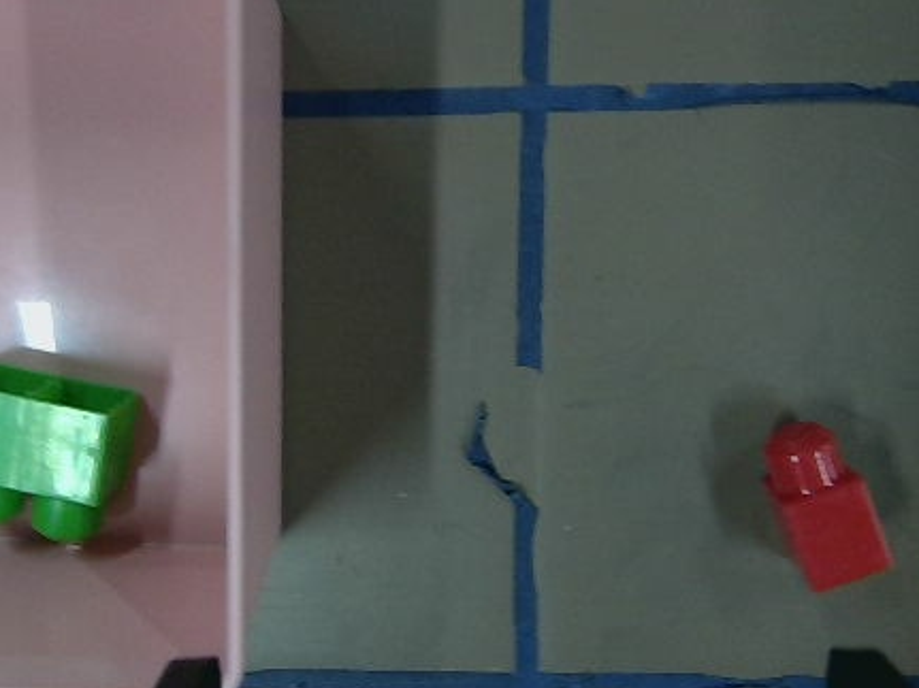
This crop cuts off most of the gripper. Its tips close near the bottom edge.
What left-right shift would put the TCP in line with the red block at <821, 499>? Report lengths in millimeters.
right 125
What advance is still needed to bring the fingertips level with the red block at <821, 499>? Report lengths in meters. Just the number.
0.200
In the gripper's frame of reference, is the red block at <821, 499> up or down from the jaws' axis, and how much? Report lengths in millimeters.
down 30
